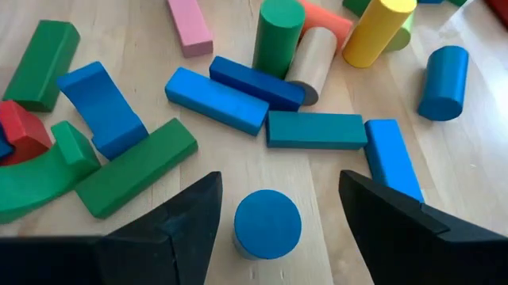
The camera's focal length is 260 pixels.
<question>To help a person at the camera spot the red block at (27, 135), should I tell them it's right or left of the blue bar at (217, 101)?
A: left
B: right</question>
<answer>A</answer>
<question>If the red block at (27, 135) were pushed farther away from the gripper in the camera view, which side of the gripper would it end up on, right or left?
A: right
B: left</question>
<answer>B</answer>
